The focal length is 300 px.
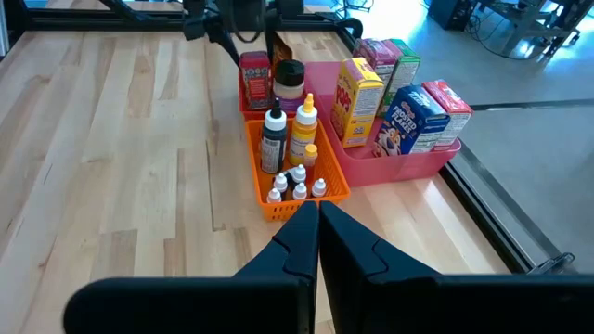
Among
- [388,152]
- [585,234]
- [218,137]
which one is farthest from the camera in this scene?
[585,234]

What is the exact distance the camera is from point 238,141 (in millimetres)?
489

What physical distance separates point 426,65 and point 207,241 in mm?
2721

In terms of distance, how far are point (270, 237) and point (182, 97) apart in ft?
1.057

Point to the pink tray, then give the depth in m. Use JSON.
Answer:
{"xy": [407, 162], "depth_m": 0.430}

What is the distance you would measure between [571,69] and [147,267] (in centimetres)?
392.9

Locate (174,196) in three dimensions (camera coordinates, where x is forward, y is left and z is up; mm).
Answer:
(405, 161, -41)

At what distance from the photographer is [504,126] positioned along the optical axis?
211.6 centimetres

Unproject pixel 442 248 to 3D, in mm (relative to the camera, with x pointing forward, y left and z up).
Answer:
(395, -195, -109)

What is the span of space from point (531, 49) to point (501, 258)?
3.679 meters

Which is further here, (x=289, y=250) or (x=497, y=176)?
(x=497, y=176)

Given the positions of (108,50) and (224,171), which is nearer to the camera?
(224,171)

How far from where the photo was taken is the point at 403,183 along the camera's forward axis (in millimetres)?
465

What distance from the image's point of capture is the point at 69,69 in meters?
0.567

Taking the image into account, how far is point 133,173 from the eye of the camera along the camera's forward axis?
423 mm

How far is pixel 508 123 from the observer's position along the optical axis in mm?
2140

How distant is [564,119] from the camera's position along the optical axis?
2.266 metres

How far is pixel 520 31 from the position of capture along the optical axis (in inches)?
112.81
